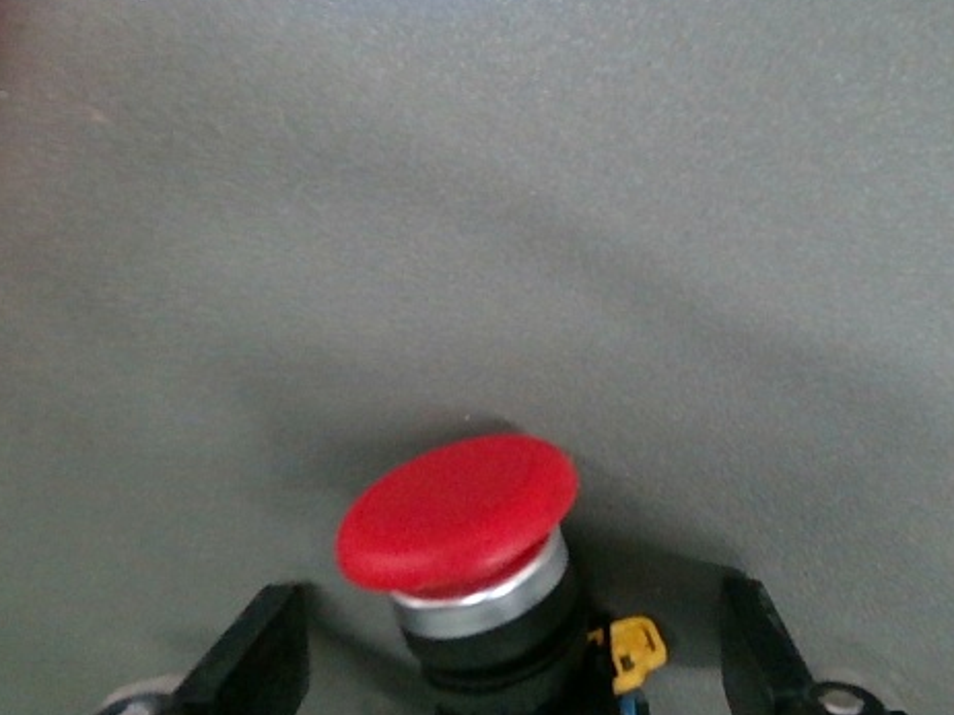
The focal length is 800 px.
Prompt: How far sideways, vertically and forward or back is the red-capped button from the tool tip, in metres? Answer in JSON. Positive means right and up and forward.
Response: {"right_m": -0.007, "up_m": 0.039, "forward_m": -0.043}

